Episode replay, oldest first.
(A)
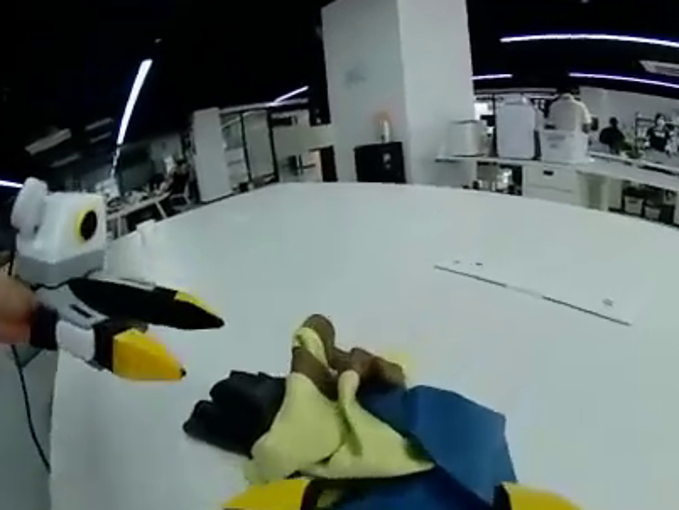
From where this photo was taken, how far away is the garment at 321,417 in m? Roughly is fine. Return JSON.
{"result_m": 0.17}
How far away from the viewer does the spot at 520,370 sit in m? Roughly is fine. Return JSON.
{"result_m": 0.27}
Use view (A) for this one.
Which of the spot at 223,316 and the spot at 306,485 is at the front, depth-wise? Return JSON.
{"result": "spot at 306,485"}
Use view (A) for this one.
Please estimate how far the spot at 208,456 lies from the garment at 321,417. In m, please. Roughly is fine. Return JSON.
{"result_m": 0.13}
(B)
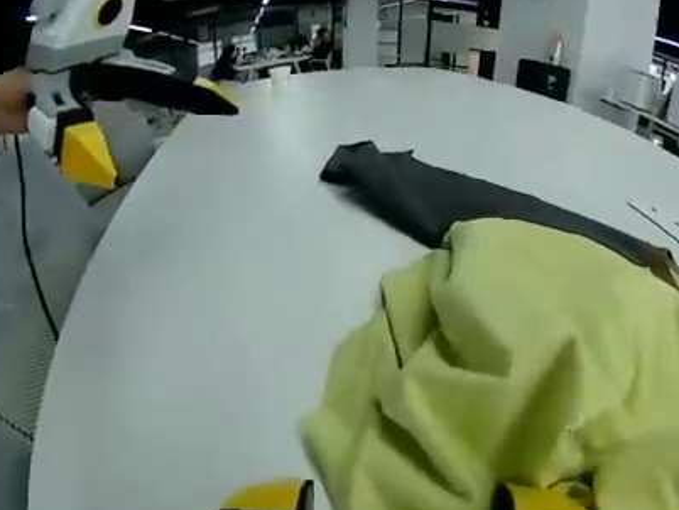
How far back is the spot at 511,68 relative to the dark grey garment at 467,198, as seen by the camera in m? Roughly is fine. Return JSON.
{"result_m": 2.19}
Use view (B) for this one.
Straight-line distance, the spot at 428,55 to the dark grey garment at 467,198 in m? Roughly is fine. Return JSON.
{"result_m": 6.55}
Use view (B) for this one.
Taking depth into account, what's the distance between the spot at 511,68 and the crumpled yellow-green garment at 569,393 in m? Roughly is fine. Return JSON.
{"result_m": 3.19}
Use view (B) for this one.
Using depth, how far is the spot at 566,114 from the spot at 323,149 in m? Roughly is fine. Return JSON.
{"result_m": 0.77}
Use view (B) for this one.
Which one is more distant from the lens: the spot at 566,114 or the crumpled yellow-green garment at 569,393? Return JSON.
{"result": "spot at 566,114"}
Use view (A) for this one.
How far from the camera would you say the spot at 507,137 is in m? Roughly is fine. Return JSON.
{"result_m": 2.19}
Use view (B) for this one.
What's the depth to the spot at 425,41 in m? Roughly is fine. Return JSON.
{"result_m": 5.45}
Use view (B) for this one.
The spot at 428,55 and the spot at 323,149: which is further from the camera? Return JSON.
{"result": "spot at 428,55"}
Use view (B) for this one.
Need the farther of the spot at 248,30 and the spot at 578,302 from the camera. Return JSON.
{"result": "spot at 248,30"}
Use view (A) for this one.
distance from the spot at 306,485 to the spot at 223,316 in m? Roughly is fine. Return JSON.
{"result_m": 0.41}
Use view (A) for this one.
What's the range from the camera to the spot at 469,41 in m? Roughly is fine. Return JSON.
{"result_m": 2.93}
